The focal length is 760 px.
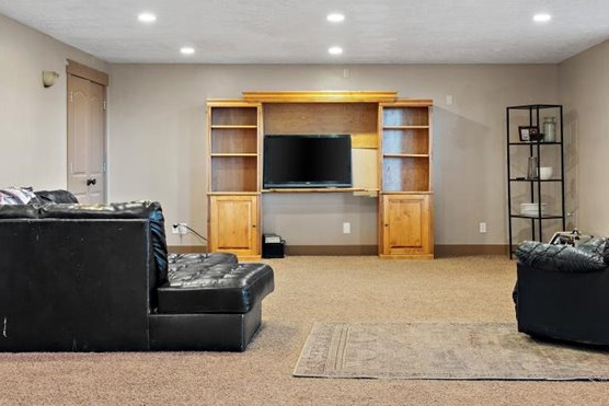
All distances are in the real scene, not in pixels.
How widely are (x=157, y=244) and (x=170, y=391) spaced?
108 centimetres

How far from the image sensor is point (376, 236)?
9.53 metres

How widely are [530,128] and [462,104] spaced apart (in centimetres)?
91

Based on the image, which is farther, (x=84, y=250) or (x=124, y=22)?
(x=124, y=22)

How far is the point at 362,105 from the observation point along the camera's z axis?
9553mm

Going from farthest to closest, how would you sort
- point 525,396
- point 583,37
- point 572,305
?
point 583,37
point 572,305
point 525,396

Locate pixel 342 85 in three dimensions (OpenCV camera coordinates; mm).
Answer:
(483, -1475, 9434)

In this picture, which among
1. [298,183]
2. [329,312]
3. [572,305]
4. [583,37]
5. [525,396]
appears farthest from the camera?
[298,183]

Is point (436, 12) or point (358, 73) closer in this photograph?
point (436, 12)

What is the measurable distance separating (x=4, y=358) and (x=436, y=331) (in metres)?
2.69

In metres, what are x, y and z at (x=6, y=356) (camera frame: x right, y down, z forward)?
(-1.75, 0.90, 4.58)

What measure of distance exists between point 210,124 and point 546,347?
221 inches

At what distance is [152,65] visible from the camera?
9.51 meters

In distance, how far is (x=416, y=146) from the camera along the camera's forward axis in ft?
31.0

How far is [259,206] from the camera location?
9.07 metres

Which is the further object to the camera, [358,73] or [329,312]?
[358,73]

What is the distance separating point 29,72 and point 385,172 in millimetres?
4389

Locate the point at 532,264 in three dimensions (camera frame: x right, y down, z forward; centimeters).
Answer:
(139, 37, 458)

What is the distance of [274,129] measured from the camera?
374 inches

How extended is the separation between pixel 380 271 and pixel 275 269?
1143mm

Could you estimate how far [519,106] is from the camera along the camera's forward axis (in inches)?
365

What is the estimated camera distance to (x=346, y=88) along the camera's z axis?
30.9 feet

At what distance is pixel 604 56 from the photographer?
773 centimetres
